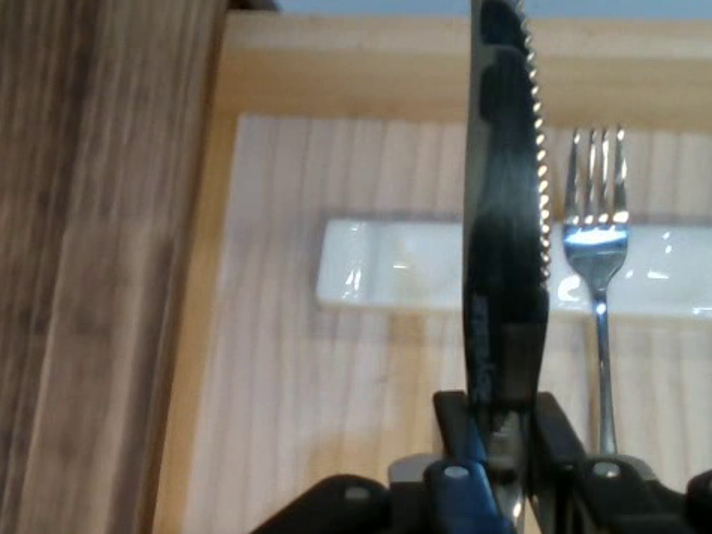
Report the depth value at the fork near 599,272. Answer: It's 16.0 inches away.
Which is nearer in depth, pixel 359,232 or pixel 512,344? Answer: Pixel 512,344 is in front.
Distance of pixel 305,103 relative to pixel 290,497? Answer: It's about 7.6 inches.
Am I right that pixel 290,497 is closer to the camera than the serrated knife near 506,214, or not? Write 1 for yes and 0 for no. Answer: 0
